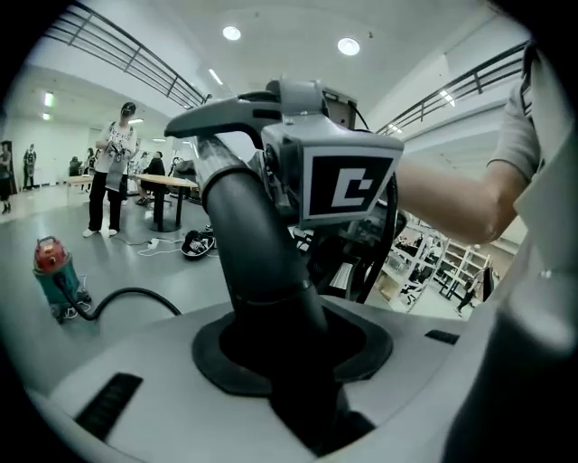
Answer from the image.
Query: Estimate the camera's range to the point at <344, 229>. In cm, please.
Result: It's 71.3 cm away.
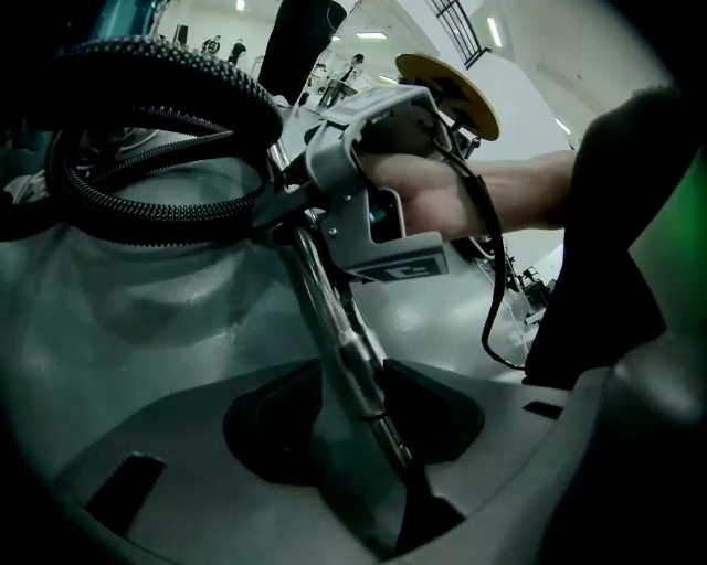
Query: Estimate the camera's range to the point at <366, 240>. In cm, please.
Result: It's 10.6 cm away.
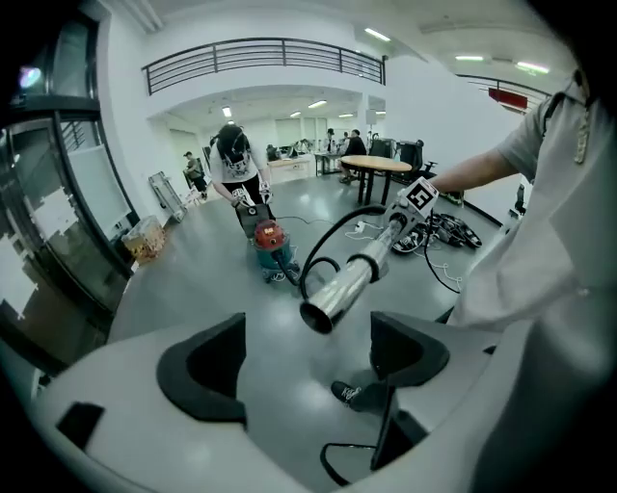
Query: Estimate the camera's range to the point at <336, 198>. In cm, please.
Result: It's 266.1 cm away.
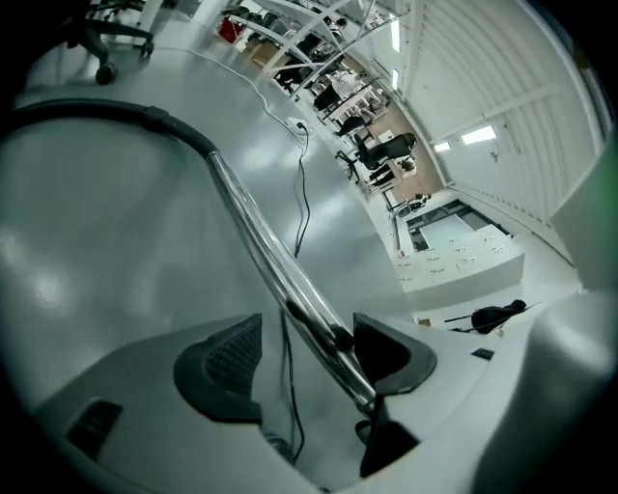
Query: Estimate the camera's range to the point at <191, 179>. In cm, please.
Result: It's 23.5 cm away.
